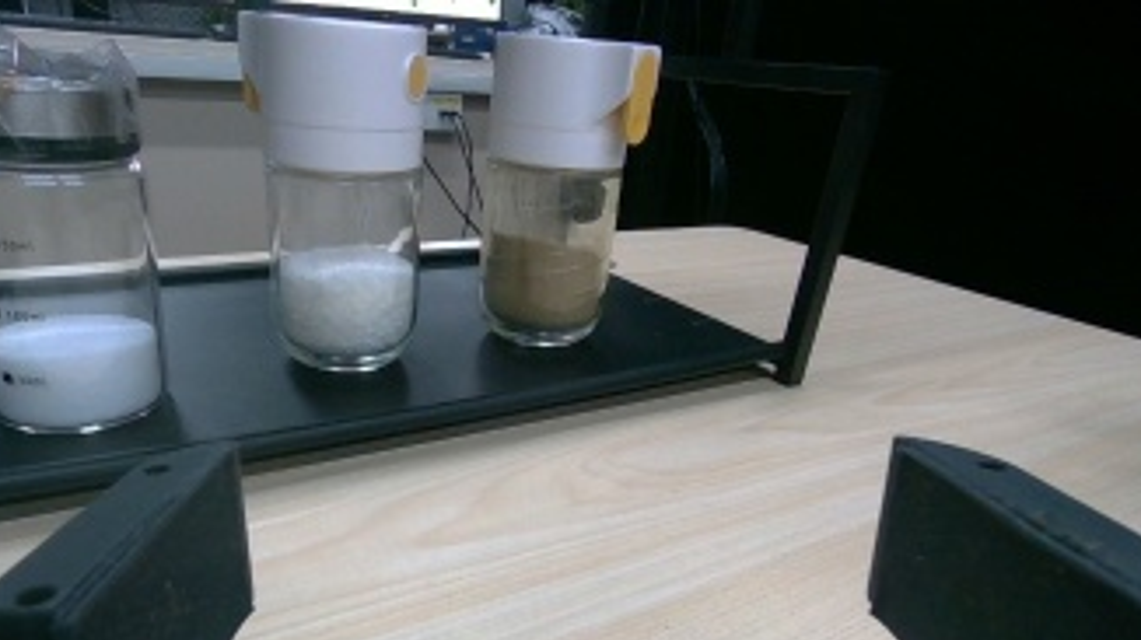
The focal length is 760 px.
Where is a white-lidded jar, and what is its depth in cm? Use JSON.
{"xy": [334, 71], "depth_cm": 25.0}
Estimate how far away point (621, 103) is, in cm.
29.7
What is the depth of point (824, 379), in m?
0.38
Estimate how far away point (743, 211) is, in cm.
146.8
